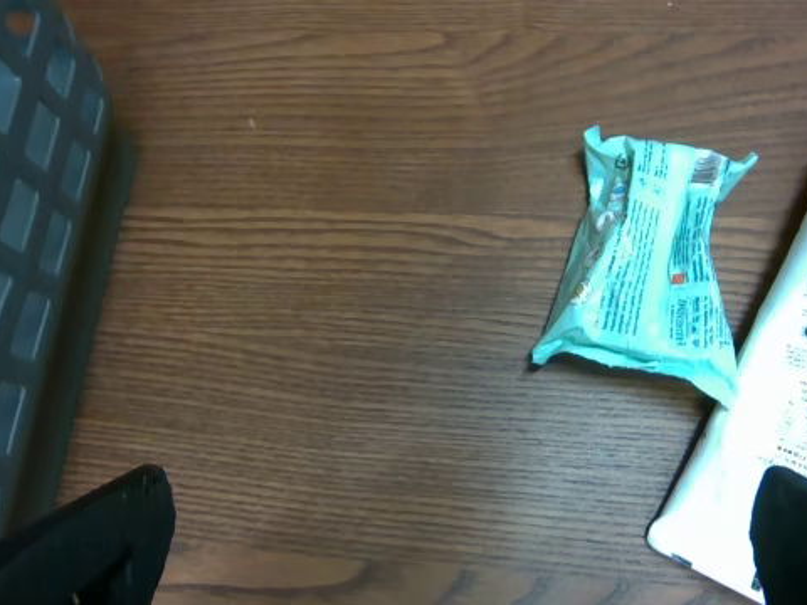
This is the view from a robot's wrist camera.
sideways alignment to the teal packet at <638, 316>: 7.4 centimetres to the right
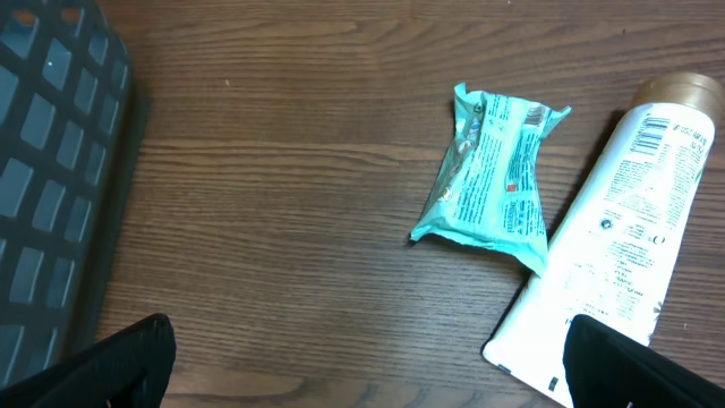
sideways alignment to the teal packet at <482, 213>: 7.0 centimetres to the right
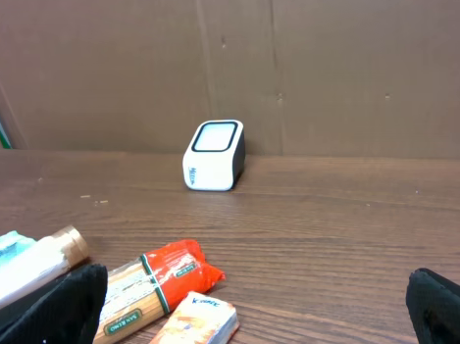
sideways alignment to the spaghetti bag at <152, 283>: 10.4 centimetres to the left
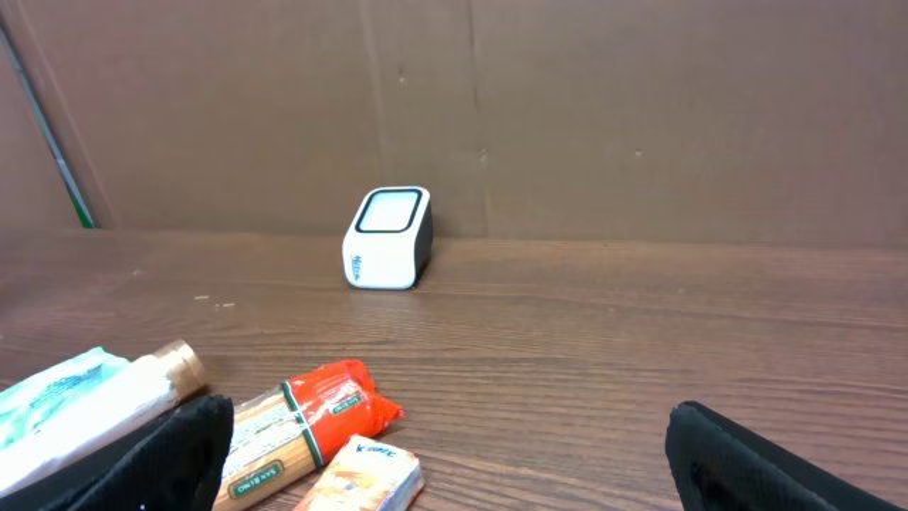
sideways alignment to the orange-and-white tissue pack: 4.7 centimetres to the left
